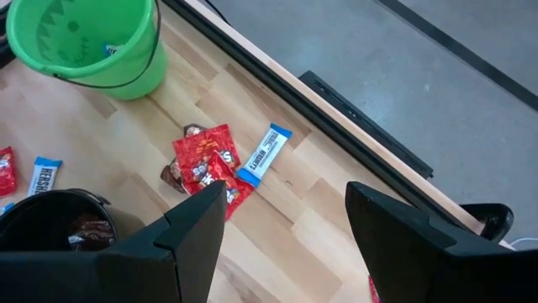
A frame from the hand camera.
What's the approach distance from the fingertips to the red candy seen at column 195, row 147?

0.265 meters

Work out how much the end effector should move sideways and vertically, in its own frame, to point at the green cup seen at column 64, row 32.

0.292 meters left, then 0.076 meters up

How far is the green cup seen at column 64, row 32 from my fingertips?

0.433 meters

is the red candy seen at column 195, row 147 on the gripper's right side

no

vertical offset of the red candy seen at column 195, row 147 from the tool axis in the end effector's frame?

0.077 meters down

